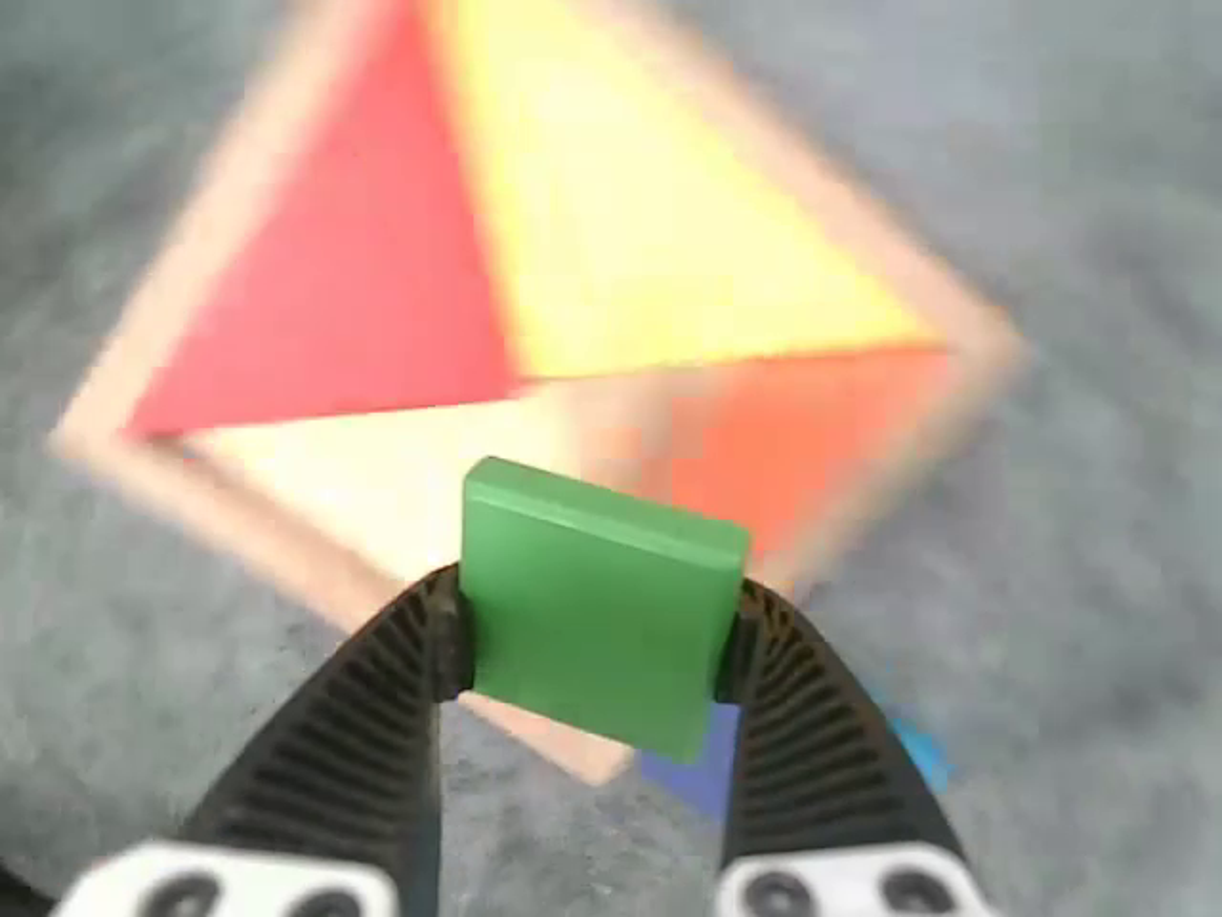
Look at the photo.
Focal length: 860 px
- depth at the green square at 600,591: 4 inches.
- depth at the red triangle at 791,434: 6 inches.
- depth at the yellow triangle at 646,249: 6 inches.
